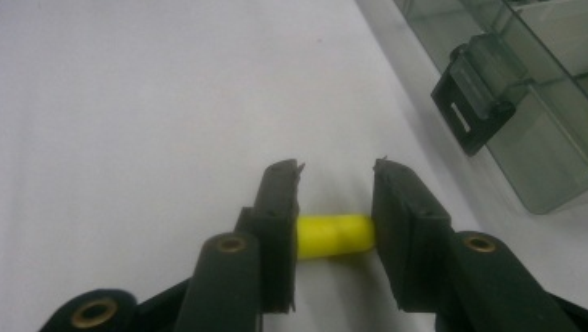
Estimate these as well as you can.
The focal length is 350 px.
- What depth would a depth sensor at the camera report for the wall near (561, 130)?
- 8.3 centimetres
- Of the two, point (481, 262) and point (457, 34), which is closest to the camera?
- point (481, 262)
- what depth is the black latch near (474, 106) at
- 10.2 centimetres
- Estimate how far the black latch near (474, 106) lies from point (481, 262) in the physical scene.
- 5.8 centimetres
